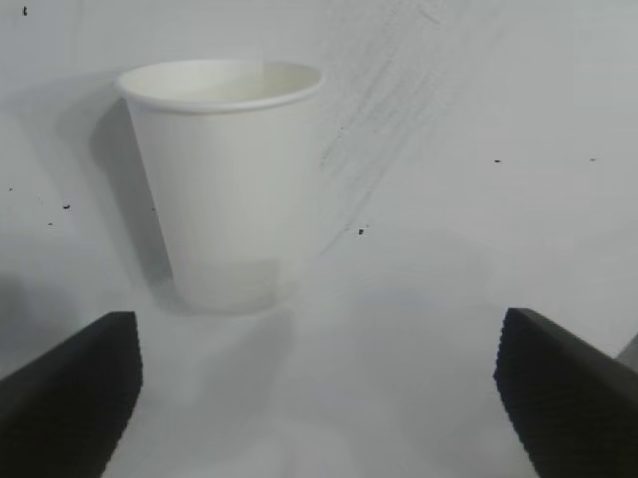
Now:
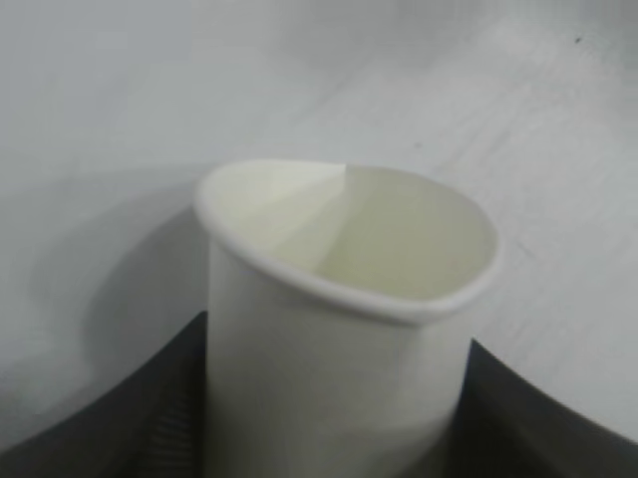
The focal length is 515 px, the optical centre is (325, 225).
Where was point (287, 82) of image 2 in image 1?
out of view
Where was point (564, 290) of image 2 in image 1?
[468, 31]
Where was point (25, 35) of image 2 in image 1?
out of view
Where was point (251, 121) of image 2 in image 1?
out of view
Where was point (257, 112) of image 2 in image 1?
out of view
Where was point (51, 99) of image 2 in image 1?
out of view
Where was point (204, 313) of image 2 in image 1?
on the gripper
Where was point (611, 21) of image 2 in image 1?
out of view
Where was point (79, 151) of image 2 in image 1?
out of view
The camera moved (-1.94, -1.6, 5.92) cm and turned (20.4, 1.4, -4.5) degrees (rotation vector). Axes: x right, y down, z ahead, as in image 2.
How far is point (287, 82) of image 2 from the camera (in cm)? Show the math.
Same point in image 1: out of view, so can't triangulate
Estimated depth ~ 14.6 cm
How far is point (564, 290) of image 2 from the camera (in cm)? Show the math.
Same point in image 1: (468, 31)
Lens distortion: small
Corrected for the turn = (468, 31) rotated by (-20.4, -1.4, 4.5) degrees = (453, 234)
Disparity in x = 453 - 564 = -111 px
Pixels from centre = 453 - 325 = 128 px
Depth = (focal length * move right - pixels from centre * move ahead) / disparity = (515 * (-1.94) - 128 * 5.92) / (-111) = (-999.1 - 757.76) / (-111) = -1756.86 / (-111) = 15.8 cm
